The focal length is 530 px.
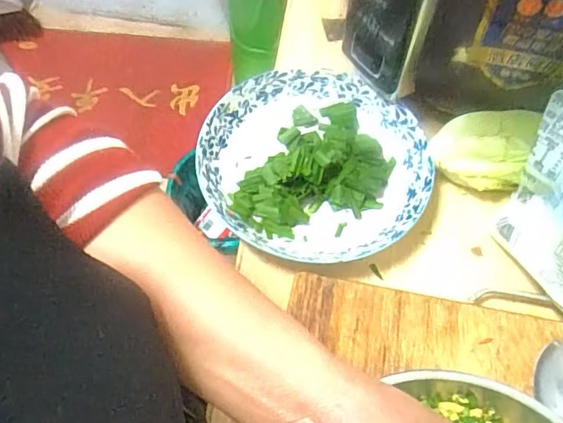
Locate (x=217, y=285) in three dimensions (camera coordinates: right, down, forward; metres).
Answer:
(-0.031, 0.036, 0.259)

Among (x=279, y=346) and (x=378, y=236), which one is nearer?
(x=279, y=346)

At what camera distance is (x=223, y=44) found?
5.582ft

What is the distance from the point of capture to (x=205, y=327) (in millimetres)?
251

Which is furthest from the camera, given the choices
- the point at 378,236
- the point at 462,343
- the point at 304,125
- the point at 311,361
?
the point at 304,125

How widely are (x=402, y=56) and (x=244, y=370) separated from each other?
12.39 inches

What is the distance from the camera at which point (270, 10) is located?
136.5 cm

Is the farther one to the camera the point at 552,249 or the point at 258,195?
the point at 258,195

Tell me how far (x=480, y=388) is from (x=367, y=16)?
11.97 inches

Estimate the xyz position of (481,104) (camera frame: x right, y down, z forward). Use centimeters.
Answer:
(18.6, -10.0, 49.3)

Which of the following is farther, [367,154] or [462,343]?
[367,154]

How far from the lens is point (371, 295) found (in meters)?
0.41

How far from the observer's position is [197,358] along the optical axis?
25.3 cm

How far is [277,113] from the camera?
1.692ft

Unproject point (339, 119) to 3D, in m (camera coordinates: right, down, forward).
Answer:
(0.056, -0.088, 0.512)

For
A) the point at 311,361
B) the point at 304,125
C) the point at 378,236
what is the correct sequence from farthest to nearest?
1. the point at 304,125
2. the point at 378,236
3. the point at 311,361

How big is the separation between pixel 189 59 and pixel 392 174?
1315 mm

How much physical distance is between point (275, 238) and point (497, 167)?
20.1 centimetres

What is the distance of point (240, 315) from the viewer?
9.95 inches

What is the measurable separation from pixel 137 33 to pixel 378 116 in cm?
143.7

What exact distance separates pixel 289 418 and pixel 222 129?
30.5 centimetres

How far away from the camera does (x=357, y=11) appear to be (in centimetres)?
45.2

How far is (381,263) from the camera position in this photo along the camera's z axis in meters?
0.46
